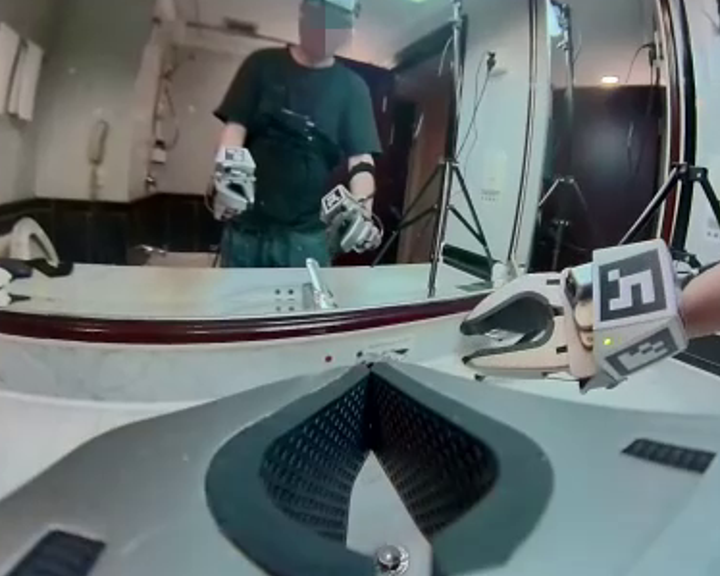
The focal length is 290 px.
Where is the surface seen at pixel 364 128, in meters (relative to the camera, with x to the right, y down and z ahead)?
(0.015, -0.548, 0.895)

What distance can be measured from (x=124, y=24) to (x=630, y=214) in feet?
7.899

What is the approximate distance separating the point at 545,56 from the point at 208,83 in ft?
7.004

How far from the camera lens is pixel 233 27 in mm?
1366

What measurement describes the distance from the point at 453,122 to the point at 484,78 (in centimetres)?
40.1

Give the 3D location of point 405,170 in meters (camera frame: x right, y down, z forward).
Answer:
(0.327, -0.833, 1.934)

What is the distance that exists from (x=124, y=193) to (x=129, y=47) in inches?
31.90

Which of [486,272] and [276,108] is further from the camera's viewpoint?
[486,272]

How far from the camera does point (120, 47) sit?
3.041ft

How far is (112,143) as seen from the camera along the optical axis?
1129 mm

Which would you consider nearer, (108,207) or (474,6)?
(474,6)

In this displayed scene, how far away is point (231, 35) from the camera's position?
1.433 metres

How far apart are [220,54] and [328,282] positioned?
2.010m

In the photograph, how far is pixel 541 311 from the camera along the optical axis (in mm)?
266

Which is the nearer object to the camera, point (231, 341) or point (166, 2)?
point (231, 341)

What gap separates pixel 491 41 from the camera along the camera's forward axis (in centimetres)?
81.6

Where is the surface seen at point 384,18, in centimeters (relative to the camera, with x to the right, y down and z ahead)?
(13.8, -155.9, 122.7)

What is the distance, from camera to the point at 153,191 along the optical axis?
1758 millimetres

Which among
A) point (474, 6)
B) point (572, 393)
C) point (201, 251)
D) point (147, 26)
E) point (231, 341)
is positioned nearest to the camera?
point (231, 341)

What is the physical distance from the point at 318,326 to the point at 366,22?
186.0 cm

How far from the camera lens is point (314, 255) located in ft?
3.461

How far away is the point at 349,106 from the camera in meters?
0.854

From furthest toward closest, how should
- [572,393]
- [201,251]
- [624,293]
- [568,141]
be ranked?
1. [201,251]
2. [568,141]
3. [572,393]
4. [624,293]
